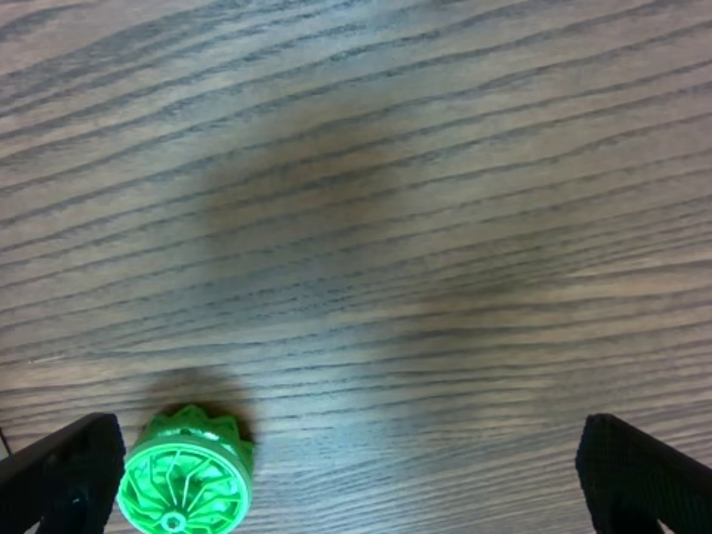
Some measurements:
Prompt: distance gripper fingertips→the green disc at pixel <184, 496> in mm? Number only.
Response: 119

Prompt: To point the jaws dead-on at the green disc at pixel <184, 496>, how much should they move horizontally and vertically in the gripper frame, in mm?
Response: 61 left, 85 down

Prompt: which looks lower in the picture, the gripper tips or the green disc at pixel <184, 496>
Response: the green disc at pixel <184, 496>

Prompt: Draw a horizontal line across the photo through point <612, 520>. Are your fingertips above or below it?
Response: above

